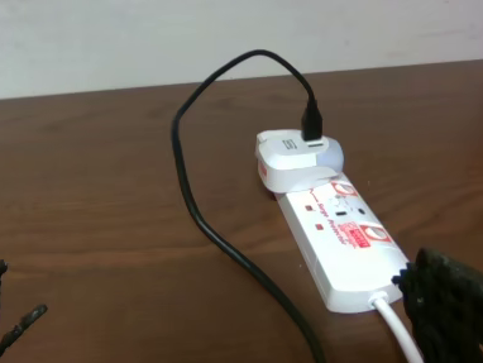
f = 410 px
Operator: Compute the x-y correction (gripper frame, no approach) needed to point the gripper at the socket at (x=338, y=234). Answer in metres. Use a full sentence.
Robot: To center the socket at (x=338, y=234) on the tool axis, the gripper moves 0.108 m to the right and 0.117 m down.
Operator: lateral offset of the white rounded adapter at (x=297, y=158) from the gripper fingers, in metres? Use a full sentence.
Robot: Laterally, the white rounded adapter at (x=297, y=158) lies away from the gripper tips by 0.086 m to the right.
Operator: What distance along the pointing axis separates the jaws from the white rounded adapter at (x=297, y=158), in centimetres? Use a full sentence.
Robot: Looking down the gripper's axis, the fingertips are behind the white rounded adapter at (x=297, y=158) by 23.5 cm.
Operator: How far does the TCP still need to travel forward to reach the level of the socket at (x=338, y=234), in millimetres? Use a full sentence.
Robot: Moving straight along its axis, the tool tip reaches the level of the socket at (x=338, y=234) after 179 mm.
